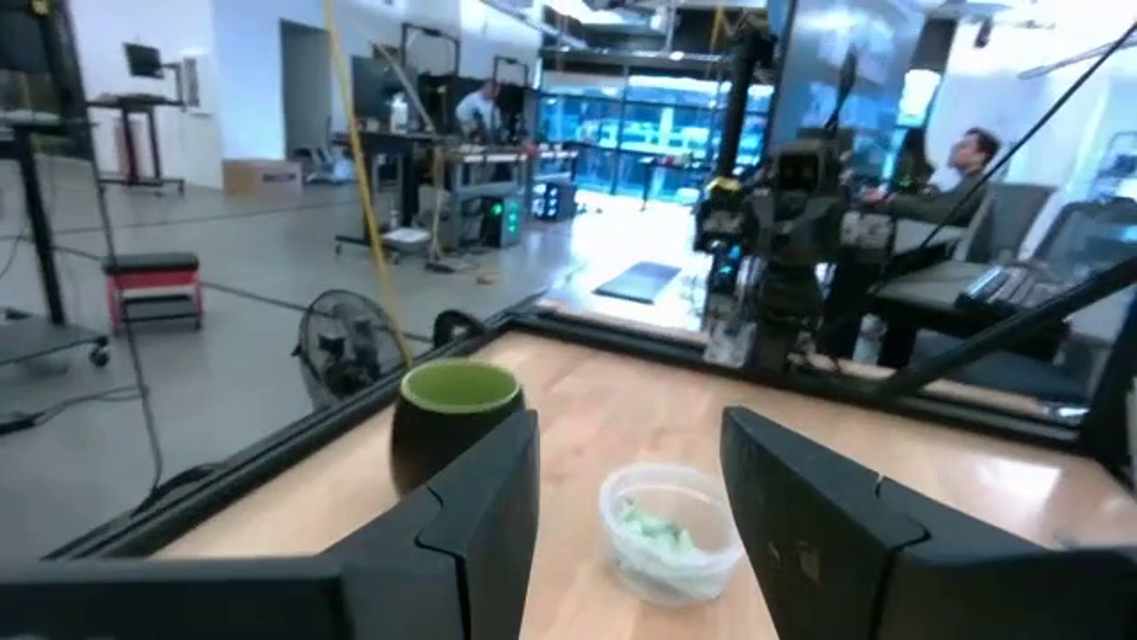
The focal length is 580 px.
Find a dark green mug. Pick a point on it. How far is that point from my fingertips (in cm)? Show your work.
Where the fingertips would meet: pixel (626, 426), depth ≈ 11.0 cm
Dark green mug: pixel (459, 393), depth ≈ 44.8 cm
Ahead = object depth − fingertip depth = 44.8 − 11.0 = 33.8 cm
Right of the fingertips ≈ -9.9 cm
Down from the fingertips ≈ 3.4 cm
Distance = √(ahead² + right² + down²) = √(33.8² + (-9.9)² + 3.4²) = 35.4 cm
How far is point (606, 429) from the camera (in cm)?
60.2
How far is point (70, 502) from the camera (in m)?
1.679
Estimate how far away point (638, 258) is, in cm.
570.7
